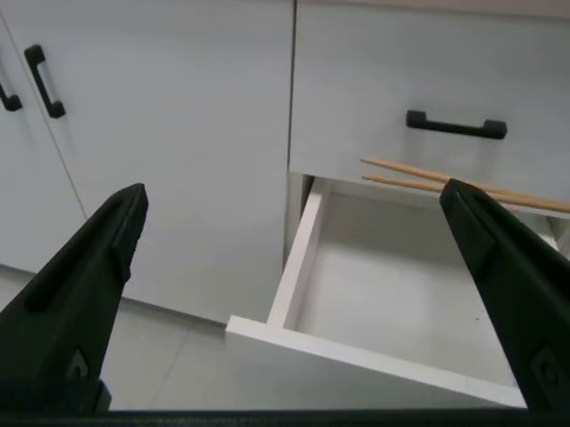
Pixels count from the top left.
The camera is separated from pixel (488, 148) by 45.4 centimetres.
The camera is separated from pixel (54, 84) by 53.5 centimetres.
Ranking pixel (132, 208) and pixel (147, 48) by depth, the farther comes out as pixel (147, 48).
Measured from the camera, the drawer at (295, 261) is 47.4 centimetres away.
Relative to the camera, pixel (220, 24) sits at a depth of 43.1 centimetres.
